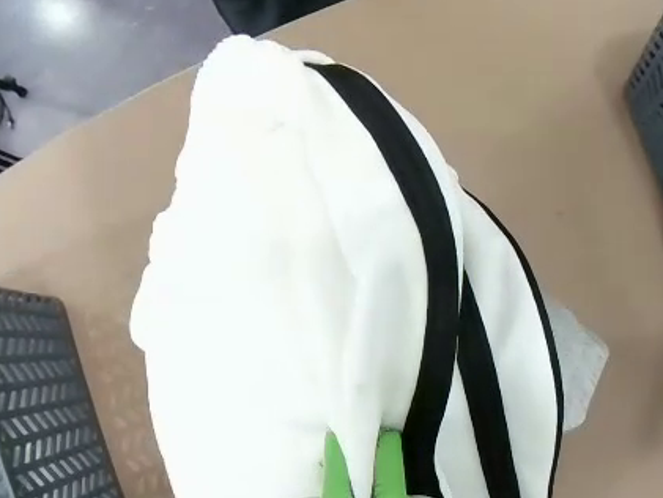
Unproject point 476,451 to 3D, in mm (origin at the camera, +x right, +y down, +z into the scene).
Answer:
(39, 54, 142)

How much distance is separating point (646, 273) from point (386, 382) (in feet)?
0.984

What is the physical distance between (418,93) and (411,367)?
29.5 centimetres

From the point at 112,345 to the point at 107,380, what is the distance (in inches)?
1.07

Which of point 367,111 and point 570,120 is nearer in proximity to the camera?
point 367,111

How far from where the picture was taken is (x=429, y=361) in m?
0.130

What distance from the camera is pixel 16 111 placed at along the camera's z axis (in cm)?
150.4

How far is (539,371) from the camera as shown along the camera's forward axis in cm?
14.8

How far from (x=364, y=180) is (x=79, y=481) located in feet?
1.094

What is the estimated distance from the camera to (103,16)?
148.5 centimetres

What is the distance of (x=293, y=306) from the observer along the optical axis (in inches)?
5.22

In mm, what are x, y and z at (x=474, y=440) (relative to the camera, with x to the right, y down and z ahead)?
(38, 51, 142)

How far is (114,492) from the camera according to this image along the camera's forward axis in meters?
0.380

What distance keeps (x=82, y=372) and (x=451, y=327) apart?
362 millimetres

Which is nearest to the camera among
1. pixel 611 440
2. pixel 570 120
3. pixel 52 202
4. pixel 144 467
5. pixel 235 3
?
pixel 611 440

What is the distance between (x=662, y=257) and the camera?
345 millimetres

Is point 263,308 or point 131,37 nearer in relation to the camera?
point 263,308

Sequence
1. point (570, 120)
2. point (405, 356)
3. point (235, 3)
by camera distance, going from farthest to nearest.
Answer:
1. point (235, 3)
2. point (570, 120)
3. point (405, 356)

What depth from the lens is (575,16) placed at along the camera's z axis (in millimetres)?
373

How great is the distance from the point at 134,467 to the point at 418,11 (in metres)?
0.402

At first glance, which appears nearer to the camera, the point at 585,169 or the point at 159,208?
the point at 585,169

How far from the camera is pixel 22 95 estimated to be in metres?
1.497

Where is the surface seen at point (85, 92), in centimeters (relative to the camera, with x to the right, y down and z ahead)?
(-69.2, -44.9, 146.5)
